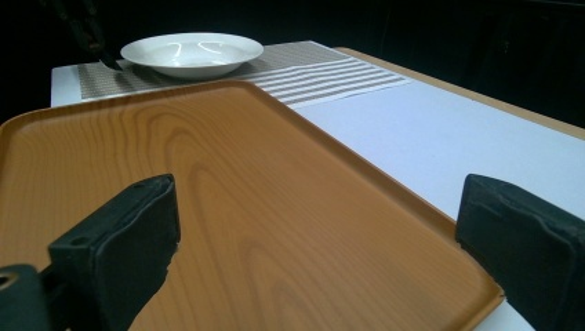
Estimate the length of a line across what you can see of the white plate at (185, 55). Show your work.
True size ≈ 19.6 cm
Edge pixels: (122, 56), (258, 56)
Size in pixels = 258 - 122 = 136 px
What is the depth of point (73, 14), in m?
0.395
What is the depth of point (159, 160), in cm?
26.8
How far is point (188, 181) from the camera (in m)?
0.244
